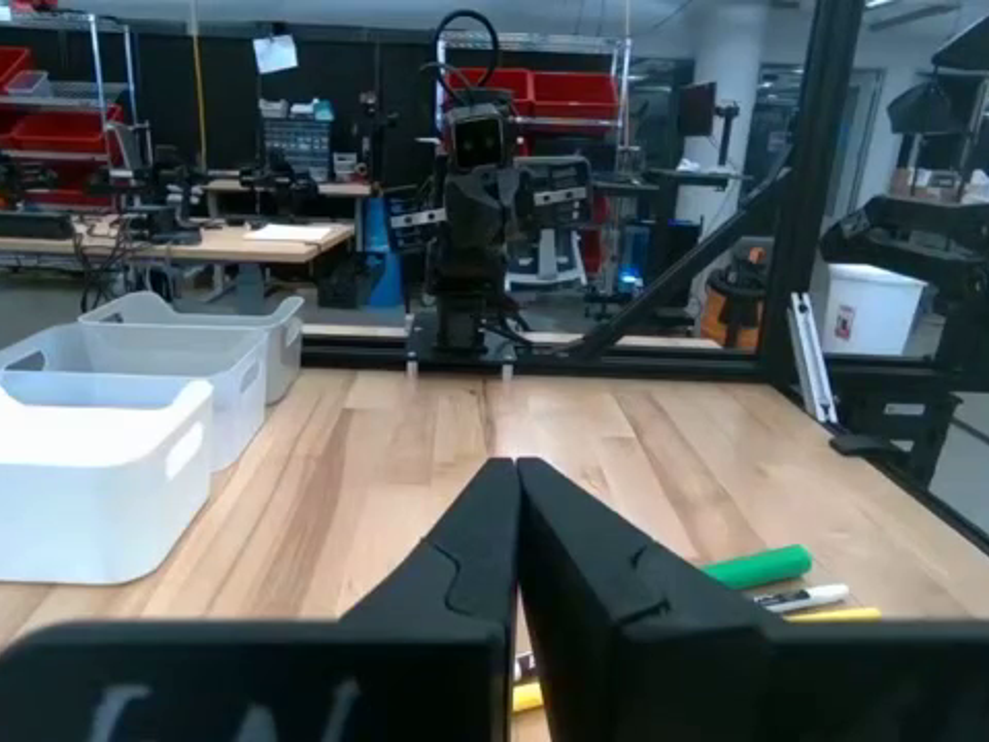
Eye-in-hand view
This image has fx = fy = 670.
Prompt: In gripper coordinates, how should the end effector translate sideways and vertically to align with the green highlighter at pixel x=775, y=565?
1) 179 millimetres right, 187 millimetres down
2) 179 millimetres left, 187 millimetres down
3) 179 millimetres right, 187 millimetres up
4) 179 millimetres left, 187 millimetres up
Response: 1) 179 millimetres right, 187 millimetres down

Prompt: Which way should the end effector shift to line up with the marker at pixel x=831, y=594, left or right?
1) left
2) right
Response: 2) right

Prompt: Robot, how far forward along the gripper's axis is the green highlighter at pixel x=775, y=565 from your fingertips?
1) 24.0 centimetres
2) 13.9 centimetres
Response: 1) 24.0 centimetres

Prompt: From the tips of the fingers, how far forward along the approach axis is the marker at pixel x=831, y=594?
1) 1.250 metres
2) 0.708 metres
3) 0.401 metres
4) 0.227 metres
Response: 4) 0.227 metres

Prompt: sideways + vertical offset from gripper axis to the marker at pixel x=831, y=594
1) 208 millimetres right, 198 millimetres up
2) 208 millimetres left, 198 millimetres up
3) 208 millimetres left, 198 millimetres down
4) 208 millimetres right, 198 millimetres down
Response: 4) 208 millimetres right, 198 millimetres down

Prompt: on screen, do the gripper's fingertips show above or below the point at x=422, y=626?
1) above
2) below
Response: 1) above

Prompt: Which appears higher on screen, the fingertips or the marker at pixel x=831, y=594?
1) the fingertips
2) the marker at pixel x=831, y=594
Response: 1) the fingertips

